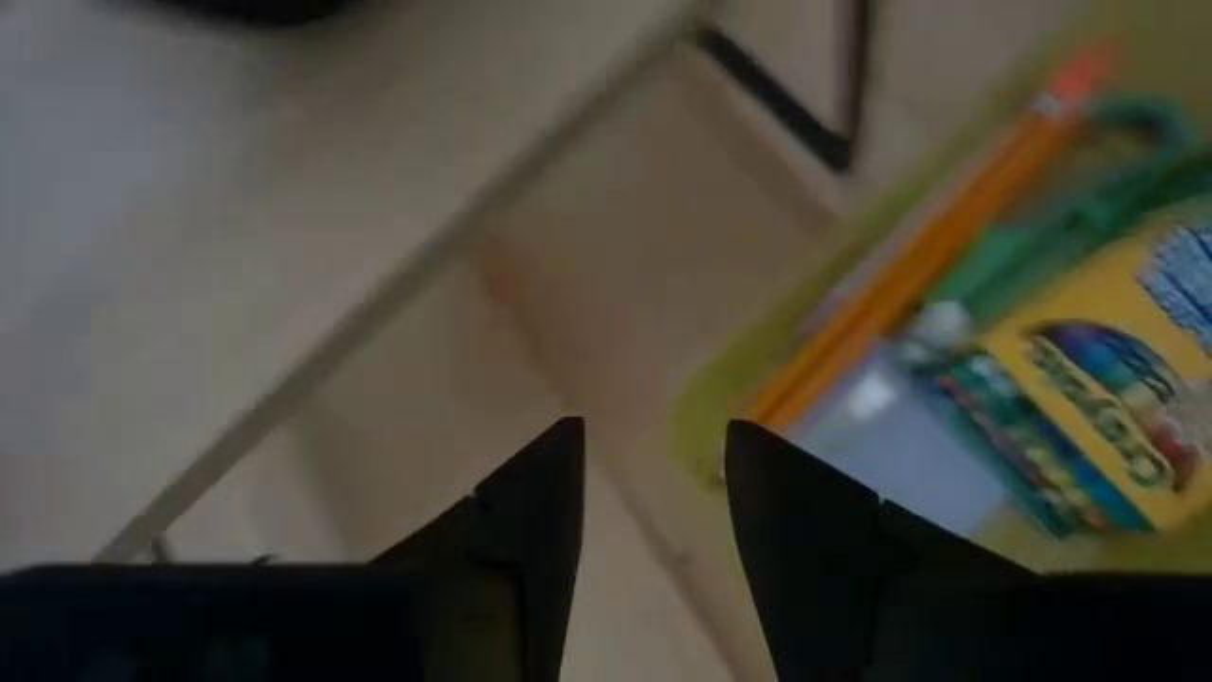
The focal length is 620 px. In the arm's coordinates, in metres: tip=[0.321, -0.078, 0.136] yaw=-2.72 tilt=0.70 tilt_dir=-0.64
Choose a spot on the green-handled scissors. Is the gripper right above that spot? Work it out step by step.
Green-handled scissors: pixel (1089, 199)
Spot straight below the gripper: (778, 480)
Error right in the picture: about 0.115 m
Error up in the picture: about 0.094 m
Picture right, in the arm's axes = (cos(yaw), sin(yaw)) = (cos(-2.72), sin(-2.72)) = (-0.912, -0.409)
Picture up, in the arm's axes = (-sin(yaw), cos(yaw)) = (0.409, -0.912)
Move = error right * picture right + error up * picture up = 0.115 * (-0.912, -0.409) + 0.094 * (0.409, -0.912) = (-0.066, -0.133) m
Goal = tip + move = (0.321, -0.078) + (-0.066, -0.133) = (0.255, -0.211) m
Distance to move = sqrt((-0.066)^2 + (-0.133)^2) = 0.148 m
Lined up (within 0.02 m)? 0.148 >= 0.02, so no
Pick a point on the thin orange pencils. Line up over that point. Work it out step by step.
Thin orange pencils: pixel (938, 256)
Spot straight below the gripper: (778, 480)
Error right in the picture: about 0.064 m
Error up in the picture: about 0.080 m
Picture right, in the arm's axes = (cos(yaw), sin(yaw)) = (cos(-2.72), sin(-2.72)) = (-0.912, -0.409)
Picture up, in the arm's axes = (-sin(yaw), cos(yaw)) = (0.409, -0.912)
Move = error right * picture right + error up * picture up = 0.064 * (-0.912, -0.409) + 0.080 * (0.409, -0.912) = (-0.026, -0.099) m
Goal = tip + move = (0.321, -0.078) + (-0.026, -0.099) = (0.295, -0.177) m
Distance to move = sqrt((-0.026)^2 + (-0.099)^2) = 0.102 m
Already lined up (within 0.02 m)? 0.102 >= 0.02, so no
